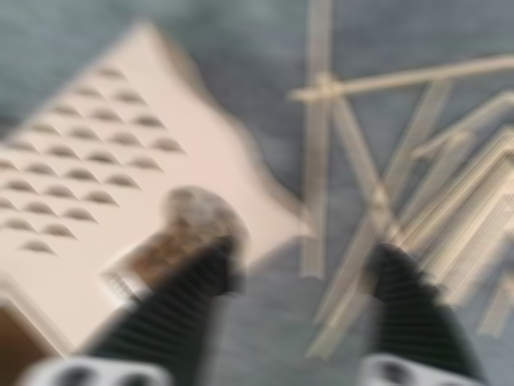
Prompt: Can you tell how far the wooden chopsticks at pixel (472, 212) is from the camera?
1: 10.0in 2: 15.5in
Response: 1

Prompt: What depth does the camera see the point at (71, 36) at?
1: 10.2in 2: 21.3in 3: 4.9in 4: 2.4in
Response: 1

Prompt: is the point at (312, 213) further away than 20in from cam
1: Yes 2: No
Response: 2

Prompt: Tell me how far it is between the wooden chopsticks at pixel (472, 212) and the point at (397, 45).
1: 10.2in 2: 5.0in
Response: 2

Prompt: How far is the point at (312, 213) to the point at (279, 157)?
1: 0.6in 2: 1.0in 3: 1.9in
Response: 3

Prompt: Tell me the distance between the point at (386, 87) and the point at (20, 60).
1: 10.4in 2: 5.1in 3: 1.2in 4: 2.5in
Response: 1

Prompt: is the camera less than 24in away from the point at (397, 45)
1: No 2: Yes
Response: 2

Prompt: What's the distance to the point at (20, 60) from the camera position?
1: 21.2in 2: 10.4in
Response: 2

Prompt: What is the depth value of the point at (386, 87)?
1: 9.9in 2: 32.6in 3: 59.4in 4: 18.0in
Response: 1

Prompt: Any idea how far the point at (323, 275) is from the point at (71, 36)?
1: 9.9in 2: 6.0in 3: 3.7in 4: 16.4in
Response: 1

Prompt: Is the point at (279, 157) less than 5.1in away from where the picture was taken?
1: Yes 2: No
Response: 2

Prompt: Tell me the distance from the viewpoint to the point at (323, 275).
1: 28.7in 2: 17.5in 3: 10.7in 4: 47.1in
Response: 3

